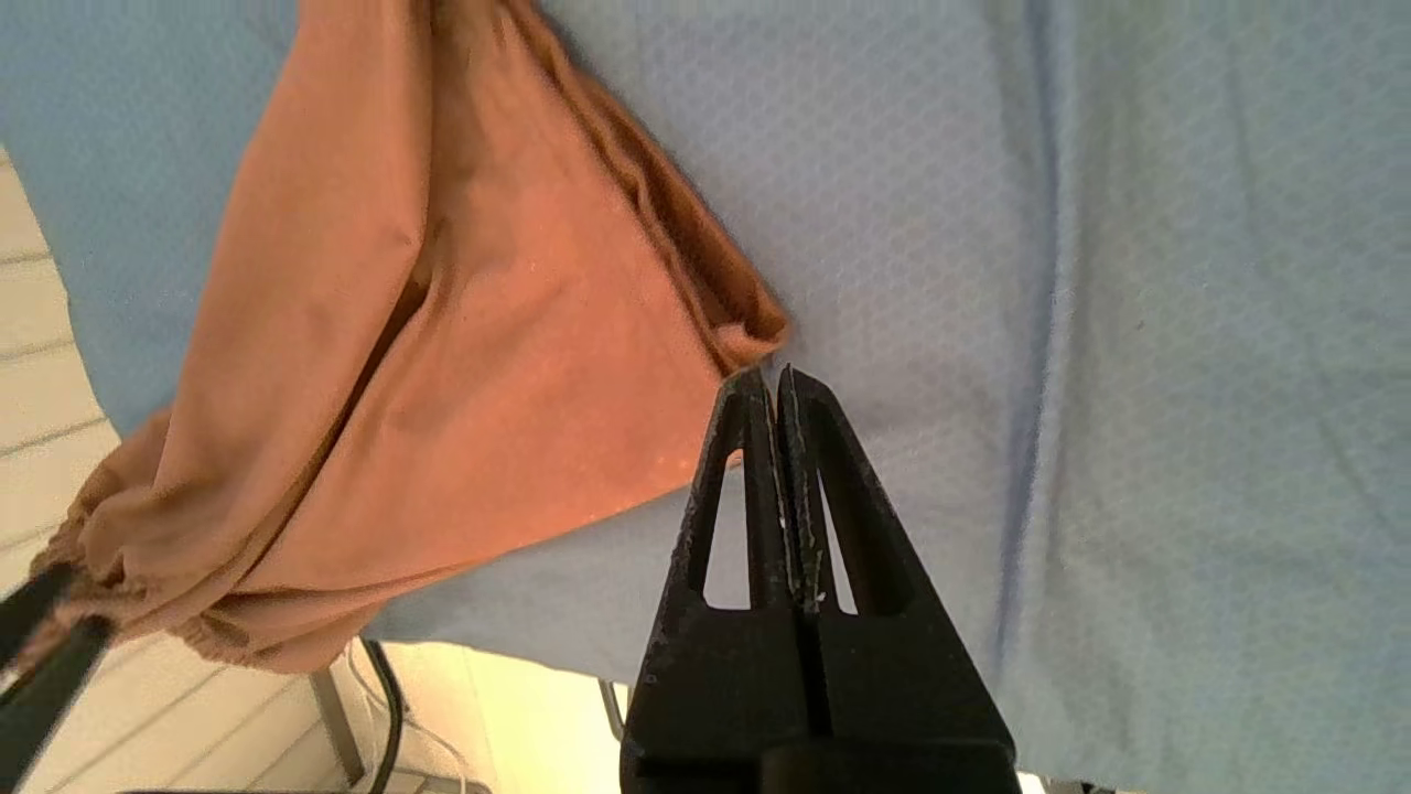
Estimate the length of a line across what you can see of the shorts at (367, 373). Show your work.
Actual size: about 22.3 cm
Endpoints: (204, 296), (639, 503)
Size in the image = sqrt((639 - 204)^2 + (503 - 296)^2) = 482 px
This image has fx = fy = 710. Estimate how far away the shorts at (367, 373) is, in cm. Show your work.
Distance from the camera = focal length * actual size / size in the image = 710 * 22.3 / 482 = 32.8 cm
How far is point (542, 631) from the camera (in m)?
0.41
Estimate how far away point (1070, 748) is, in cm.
29.8
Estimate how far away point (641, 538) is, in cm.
35.7
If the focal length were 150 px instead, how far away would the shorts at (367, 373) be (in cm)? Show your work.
Distance from the camera = focal length * actual size / size in the image = 150 * 22.3 / 482 = 6.9 cm
